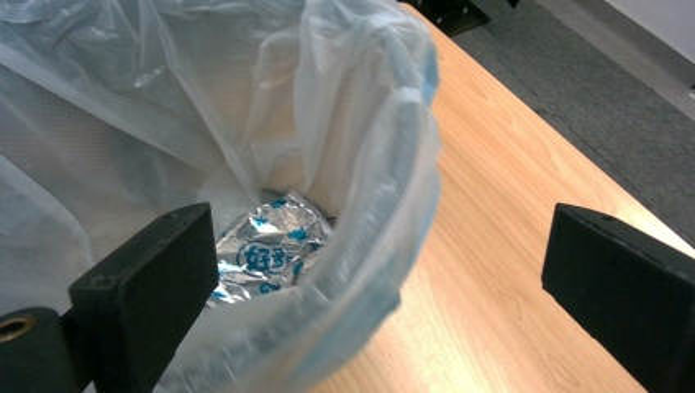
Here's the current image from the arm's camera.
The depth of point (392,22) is 16.0cm.
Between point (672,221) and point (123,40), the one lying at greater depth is point (672,221).
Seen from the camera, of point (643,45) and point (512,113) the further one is point (643,45).
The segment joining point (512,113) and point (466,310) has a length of 28.2cm.
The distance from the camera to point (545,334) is 35.6cm.
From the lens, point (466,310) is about 36.7cm away.
